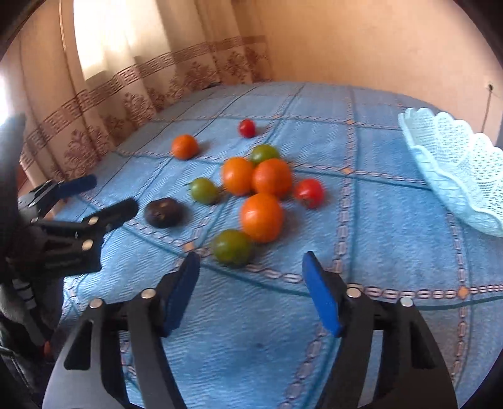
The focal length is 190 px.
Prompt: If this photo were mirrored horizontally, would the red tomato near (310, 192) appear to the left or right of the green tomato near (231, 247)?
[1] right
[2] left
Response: [2]

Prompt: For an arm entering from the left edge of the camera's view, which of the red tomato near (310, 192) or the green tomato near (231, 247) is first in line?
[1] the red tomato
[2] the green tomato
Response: [2]

